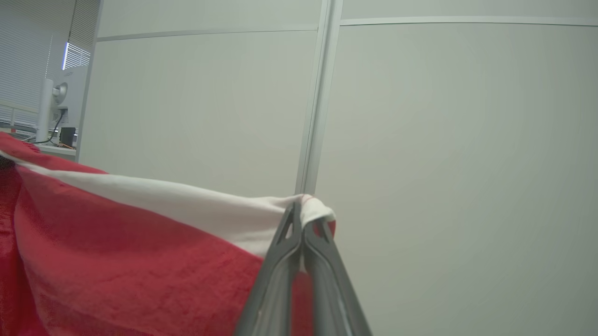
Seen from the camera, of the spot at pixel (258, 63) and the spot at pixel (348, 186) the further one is the spot at pixel (258, 63).
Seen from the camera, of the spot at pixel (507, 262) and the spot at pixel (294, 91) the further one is the spot at pixel (294, 91).
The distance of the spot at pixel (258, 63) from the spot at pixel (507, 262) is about 34.8 inches.
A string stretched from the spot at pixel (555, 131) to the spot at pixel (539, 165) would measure 3.5 inches.
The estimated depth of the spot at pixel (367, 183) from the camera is 24.9 inches.
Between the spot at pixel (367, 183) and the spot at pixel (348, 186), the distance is 2.1 inches.
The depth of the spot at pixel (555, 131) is 20.2 inches.
